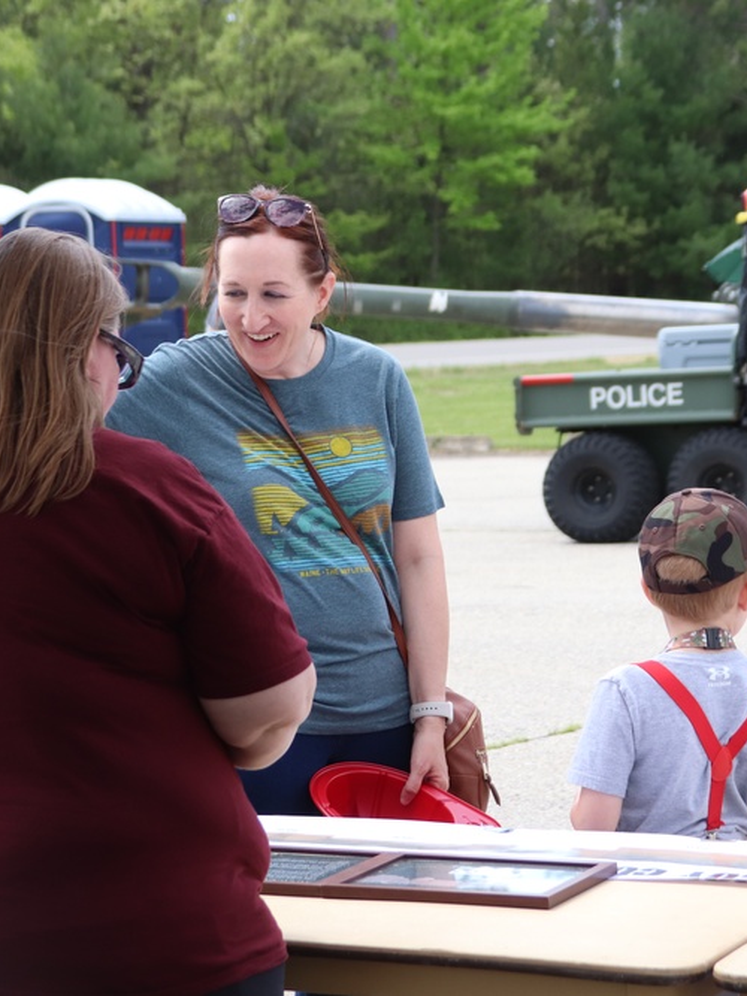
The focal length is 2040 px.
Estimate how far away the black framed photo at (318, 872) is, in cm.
278.5
